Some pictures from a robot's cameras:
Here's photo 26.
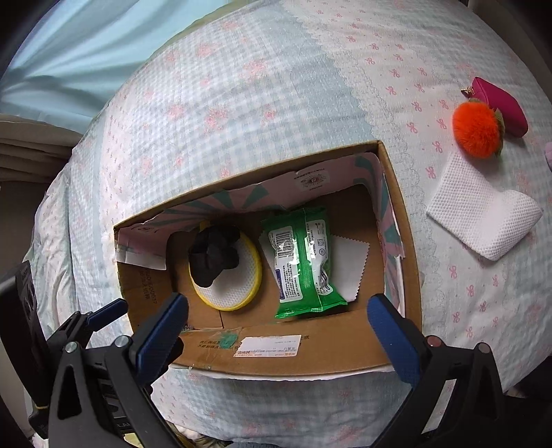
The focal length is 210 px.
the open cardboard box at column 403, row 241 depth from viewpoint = 12.5 centimeters
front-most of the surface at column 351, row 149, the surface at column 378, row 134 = the surface at column 351, row 149
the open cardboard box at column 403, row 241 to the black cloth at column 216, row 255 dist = 18.0 centimeters
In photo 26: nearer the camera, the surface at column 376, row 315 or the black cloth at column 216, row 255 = the surface at column 376, row 315
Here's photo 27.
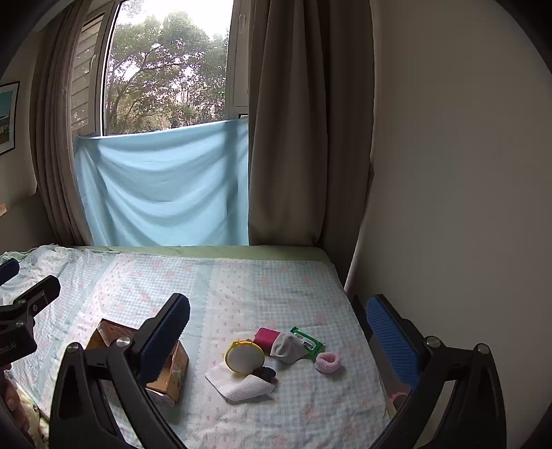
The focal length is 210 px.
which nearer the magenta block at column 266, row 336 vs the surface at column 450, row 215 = the surface at column 450, row 215
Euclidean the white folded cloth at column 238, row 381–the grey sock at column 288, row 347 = 17.9 centimeters
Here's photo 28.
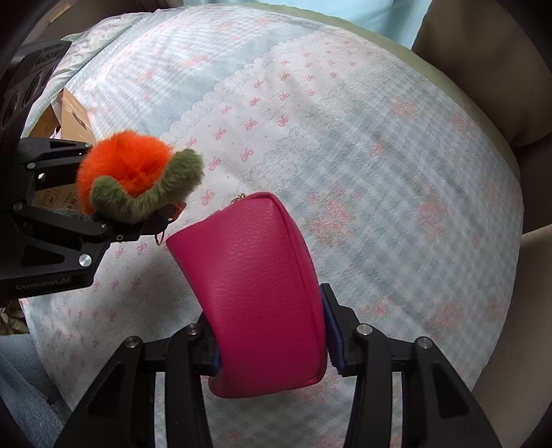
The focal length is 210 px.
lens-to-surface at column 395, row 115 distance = 21.1 centimeters
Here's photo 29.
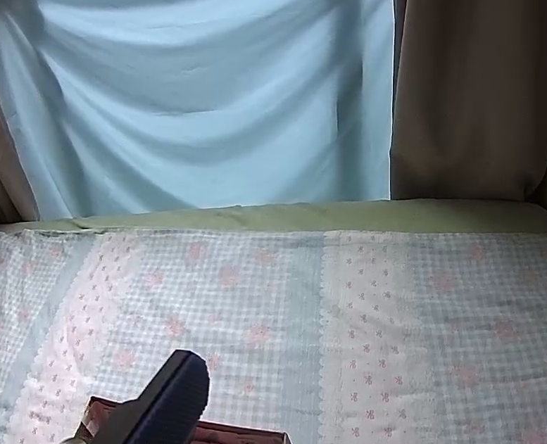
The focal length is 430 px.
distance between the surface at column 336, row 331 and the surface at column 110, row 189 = 99.1 centimeters
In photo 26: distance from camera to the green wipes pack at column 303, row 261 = 20.5 centimeters
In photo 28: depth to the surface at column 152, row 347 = 6.6 centimeters
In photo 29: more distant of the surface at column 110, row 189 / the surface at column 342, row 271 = the surface at column 110, row 189
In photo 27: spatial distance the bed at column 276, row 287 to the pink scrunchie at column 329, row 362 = 37.9 centimeters
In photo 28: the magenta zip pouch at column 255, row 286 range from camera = 8.3 centimeters
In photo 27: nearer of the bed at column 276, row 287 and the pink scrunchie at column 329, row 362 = the pink scrunchie
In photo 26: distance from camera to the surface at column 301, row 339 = 18.9 centimeters
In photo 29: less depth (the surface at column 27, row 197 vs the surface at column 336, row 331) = the surface at column 336, row 331
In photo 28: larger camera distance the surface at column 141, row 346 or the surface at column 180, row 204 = the surface at column 180, row 204
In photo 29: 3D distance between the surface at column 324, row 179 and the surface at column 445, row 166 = 40.7 centimeters
